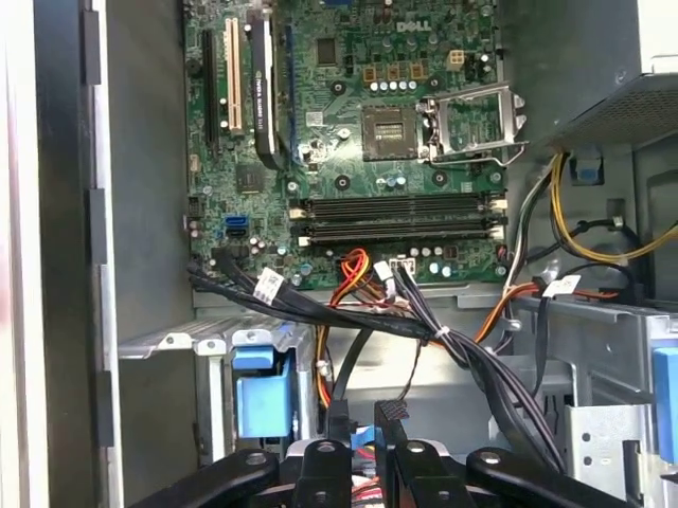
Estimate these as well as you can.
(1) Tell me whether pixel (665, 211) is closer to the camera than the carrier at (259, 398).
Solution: no
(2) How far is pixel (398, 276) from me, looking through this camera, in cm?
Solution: 29.0 cm
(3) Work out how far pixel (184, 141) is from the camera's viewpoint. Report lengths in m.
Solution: 0.330 m
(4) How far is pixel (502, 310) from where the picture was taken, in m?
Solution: 0.307 m
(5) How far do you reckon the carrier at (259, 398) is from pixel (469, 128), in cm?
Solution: 25.4 cm
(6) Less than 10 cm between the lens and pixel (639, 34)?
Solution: no
